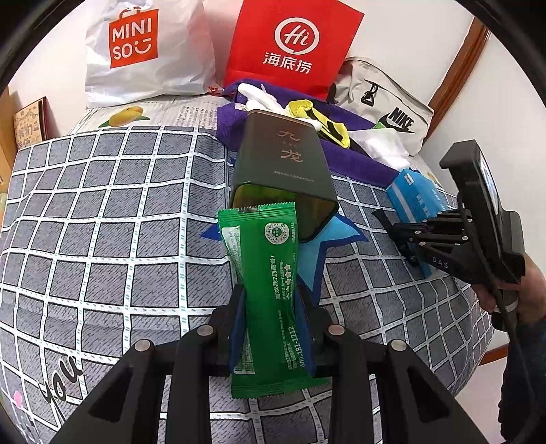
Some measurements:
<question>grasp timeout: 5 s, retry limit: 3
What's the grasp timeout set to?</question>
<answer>The grasp timeout is set to 5 s.</answer>
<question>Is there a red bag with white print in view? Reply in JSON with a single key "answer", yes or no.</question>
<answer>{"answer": "yes"}</answer>
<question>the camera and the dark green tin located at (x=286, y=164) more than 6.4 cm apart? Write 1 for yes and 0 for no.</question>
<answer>1</answer>
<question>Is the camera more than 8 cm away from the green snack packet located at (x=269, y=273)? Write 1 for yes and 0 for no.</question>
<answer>1</answer>
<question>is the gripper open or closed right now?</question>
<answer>The gripper is open, with its two dark fingers spread apart.</answer>
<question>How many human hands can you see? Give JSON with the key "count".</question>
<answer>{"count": 1}</answer>
